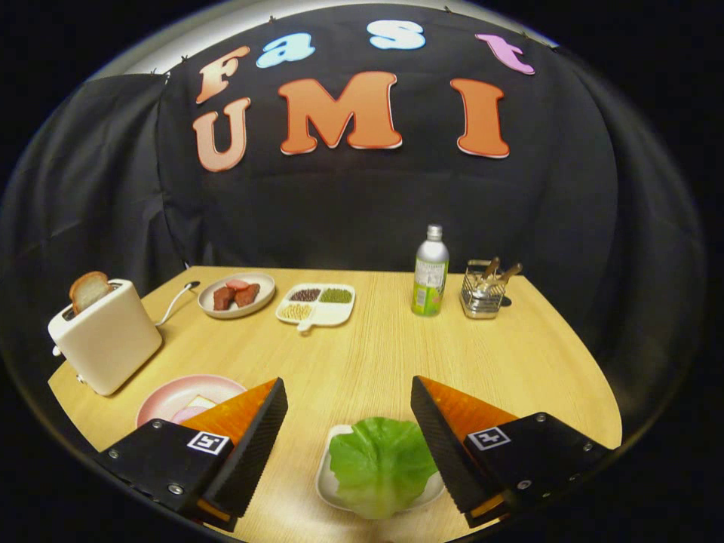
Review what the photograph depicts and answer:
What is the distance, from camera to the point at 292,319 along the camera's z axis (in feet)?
1.492

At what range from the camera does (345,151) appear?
0.637m

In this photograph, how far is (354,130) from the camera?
23.45 inches

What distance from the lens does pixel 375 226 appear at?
28.56 inches

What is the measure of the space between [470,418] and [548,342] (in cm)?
41.7

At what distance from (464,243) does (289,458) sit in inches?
27.77

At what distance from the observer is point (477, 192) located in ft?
1.983

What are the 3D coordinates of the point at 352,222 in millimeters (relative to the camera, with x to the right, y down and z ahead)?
(-28, -170, 739)

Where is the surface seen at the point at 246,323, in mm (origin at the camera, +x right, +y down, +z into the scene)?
(-236, 121, 460)

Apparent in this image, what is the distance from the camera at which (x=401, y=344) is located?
0.398 metres

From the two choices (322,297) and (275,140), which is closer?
(322,297)

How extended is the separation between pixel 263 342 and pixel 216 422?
358 mm

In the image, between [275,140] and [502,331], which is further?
[275,140]

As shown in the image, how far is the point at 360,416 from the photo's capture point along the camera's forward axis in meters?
0.264

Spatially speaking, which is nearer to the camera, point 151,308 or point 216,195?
point 151,308

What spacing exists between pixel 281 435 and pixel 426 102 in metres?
0.861

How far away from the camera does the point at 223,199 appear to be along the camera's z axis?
2.696 feet

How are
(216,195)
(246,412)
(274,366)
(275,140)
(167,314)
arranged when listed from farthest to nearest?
1. (216,195)
2. (275,140)
3. (167,314)
4. (274,366)
5. (246,412)

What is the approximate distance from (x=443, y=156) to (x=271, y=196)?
0.559 meters

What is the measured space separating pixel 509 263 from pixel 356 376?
609mm

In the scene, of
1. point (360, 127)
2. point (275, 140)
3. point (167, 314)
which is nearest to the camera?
point (167, 314)

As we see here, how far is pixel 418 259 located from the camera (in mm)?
437

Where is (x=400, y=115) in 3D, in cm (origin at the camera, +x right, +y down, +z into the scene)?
(11.0, -49.2, 54.8)
